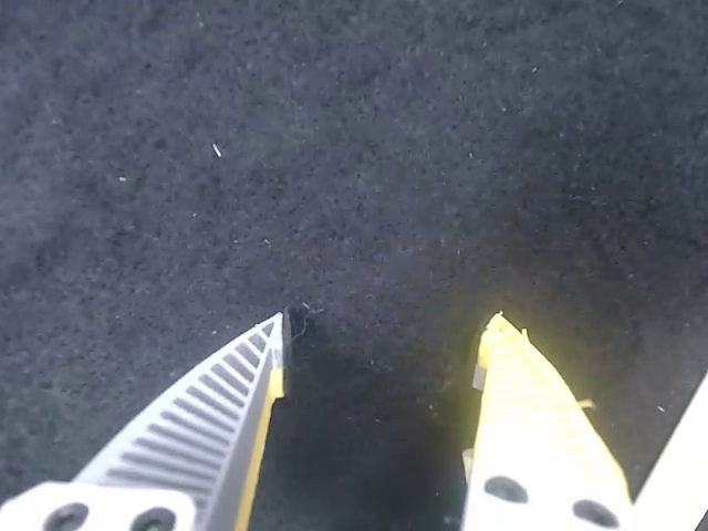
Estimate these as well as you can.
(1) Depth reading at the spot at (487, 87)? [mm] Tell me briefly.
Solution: Maybe 124 mm.
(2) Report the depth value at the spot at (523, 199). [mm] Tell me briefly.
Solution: Estimated at 128 mm.
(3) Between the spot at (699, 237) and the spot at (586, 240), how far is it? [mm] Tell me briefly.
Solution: Best guess: 32 mm.
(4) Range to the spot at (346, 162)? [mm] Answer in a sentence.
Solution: I'd estimate 122 mm.
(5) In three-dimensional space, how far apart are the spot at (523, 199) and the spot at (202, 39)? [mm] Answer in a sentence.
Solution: It comes to 87 mm.
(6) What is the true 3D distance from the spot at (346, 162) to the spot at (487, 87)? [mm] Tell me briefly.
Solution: About 39 mm, straight-line.
